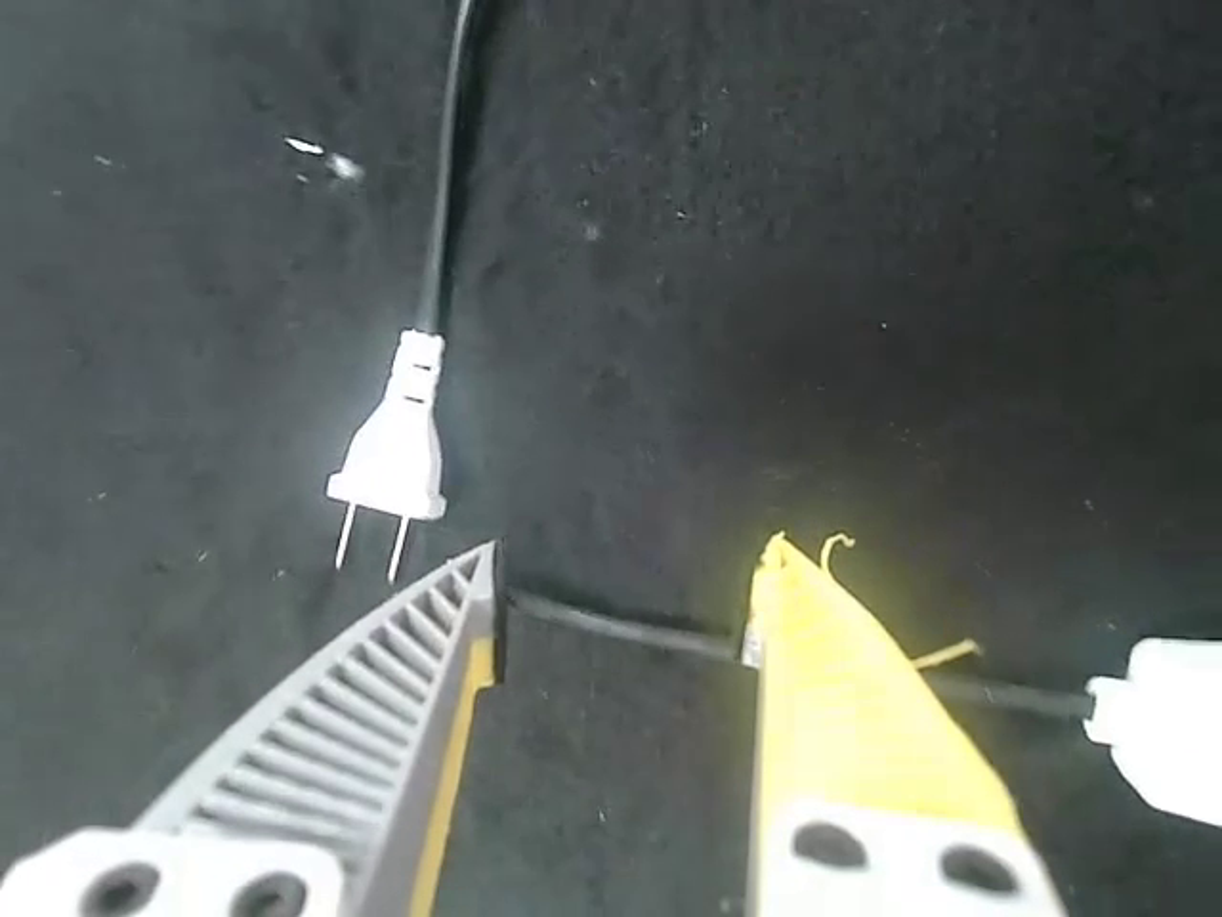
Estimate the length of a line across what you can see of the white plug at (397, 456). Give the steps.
Real span: about 1.9 cm
Endpoints: (346, 457), (439, 456)
Span in pixels = sqrt((439 - 346)^2 + (457 - 456)^2) = 93 px
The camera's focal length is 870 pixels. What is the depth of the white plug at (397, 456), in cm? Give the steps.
Distance from the camera = focal length * real span / span in pixels = 870 * 1.9 / 93 = 17.8 cm
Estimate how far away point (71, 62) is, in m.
0.20
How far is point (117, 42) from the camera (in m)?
0.20
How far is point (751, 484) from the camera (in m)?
0.18
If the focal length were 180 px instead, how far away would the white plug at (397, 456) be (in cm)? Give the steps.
Distance from the camera = focal length * real span / span in pixels = 180 * 1.9 / 93 = 3.7 cm
